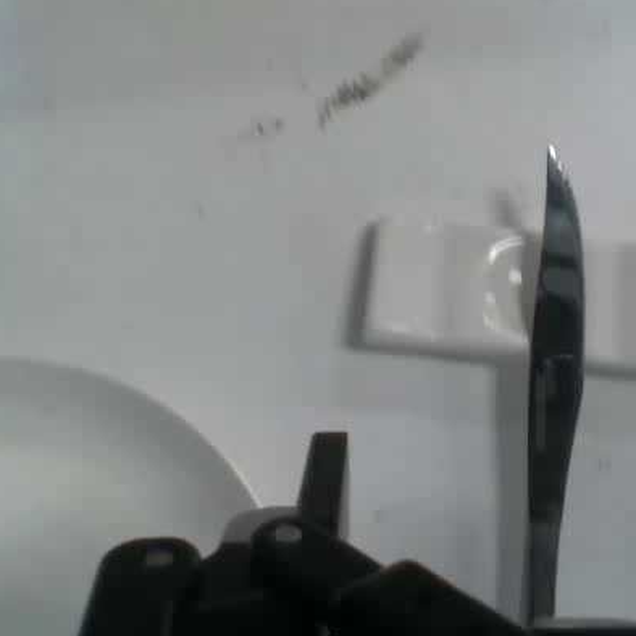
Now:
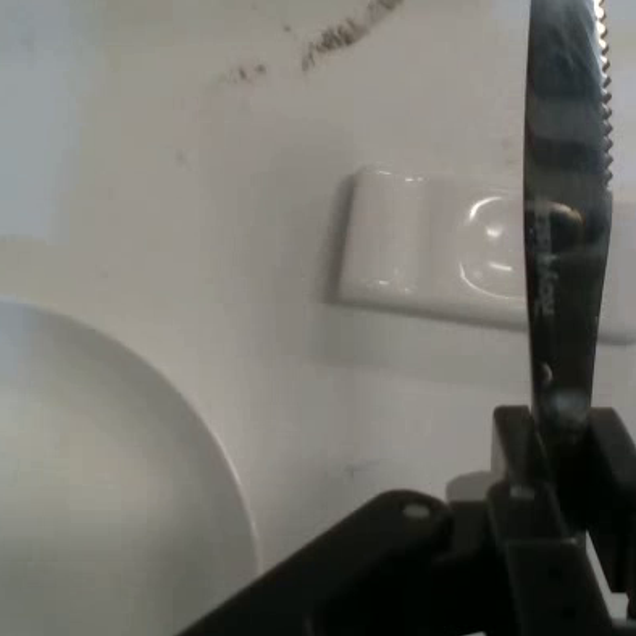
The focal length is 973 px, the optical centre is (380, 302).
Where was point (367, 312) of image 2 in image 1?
[391, 357]
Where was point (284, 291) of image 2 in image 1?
[310, 339]
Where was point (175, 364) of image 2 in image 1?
[204, 415]
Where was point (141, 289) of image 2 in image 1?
[168, 343]
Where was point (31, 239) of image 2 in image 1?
[58, 298]
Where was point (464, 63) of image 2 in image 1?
[475, 112]
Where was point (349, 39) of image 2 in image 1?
[364, 93]
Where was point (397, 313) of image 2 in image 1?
[421, 358]
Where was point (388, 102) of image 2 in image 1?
[403, 152]
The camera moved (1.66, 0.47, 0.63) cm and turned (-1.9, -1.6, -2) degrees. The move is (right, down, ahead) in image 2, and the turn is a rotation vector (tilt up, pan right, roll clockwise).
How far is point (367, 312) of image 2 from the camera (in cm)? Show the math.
Same point in image 1: (391, 357)
Lens distortion: small
Without the rotation = (391, 357) rotated by (1.9, 1.6, 2) degrees = (417, 326)
Parallax in x = 417 - 367 = 50 px
Pixels from centre = 417 - 380 = 37 px
Depth = (focal length * move right - pixels from centre * move ahead) / parallax = (973 * 1.66 - 37 * 0.63) / 50 = (1615.18 - 23.31) / 50 = 1591.87 / 50 = 31.8 cm
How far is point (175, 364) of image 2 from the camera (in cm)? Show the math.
Same point in image 1: (204, 415)
Lens distortion: small
Without the rotation = (204, 415) rotated by (1.9, 1.6, 2) degrees = (229, 376)
Parallax in x = 229 - 175 = 54 px
Pixels from centre = 229 - 380 = -151 px
Depth = (focal length * move right - pixels from centre * move ahead) / parallax = (973 * 1.66 - (-151) * 0.63) / 54 = (1615.18 - (-95.13)) / 54 = 1710.31 / 54 = 31.7 cm
